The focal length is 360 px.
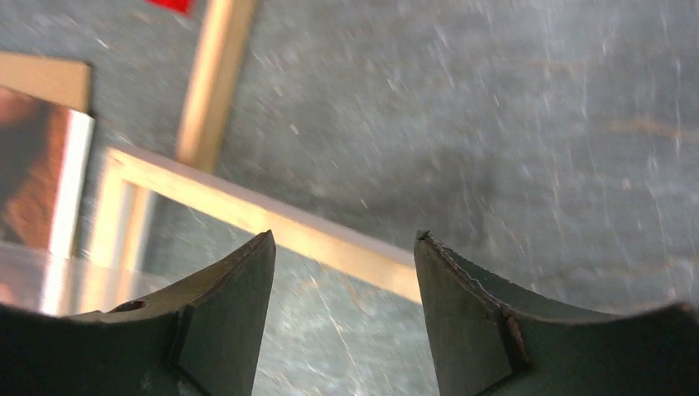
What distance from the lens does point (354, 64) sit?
0.685ft

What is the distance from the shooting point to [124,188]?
0.678 feet

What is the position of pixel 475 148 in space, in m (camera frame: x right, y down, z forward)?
(0.070, -0.028, 0.195)

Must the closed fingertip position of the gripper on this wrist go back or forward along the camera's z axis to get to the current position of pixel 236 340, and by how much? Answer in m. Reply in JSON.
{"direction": "back", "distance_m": 0.052}

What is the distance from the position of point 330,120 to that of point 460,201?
0.090 meters

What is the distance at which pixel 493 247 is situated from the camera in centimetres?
19.6

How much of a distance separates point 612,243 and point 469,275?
0.445ft

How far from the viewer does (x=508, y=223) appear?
0.636 feet

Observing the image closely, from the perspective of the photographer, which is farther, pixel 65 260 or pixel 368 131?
pixel 65 260

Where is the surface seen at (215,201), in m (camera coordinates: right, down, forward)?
(-0.069, 0.001, 0.187)

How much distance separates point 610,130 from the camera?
7.05 inches

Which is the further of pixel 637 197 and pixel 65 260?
pixel 65 260

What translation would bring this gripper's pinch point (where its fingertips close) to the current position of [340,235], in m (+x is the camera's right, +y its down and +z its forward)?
(-0.002, 0.001, 0.027)

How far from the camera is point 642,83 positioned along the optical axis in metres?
0.175

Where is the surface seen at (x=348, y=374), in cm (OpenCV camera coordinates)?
(0.0, 11.0, 22.3)

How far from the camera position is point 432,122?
7.88 inches

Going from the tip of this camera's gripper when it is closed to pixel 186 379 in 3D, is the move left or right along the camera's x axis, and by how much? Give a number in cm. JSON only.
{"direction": "left", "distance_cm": 3.0}

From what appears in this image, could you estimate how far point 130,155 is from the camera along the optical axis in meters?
0.198

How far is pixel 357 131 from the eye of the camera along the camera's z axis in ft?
0.693

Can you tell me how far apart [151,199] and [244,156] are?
0.064 metres

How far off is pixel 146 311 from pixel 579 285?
0.202m

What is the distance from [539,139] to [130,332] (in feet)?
0.647

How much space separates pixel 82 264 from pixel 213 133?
149mm

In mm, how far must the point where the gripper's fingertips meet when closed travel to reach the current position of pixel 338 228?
34

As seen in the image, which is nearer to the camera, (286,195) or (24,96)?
(286,195)
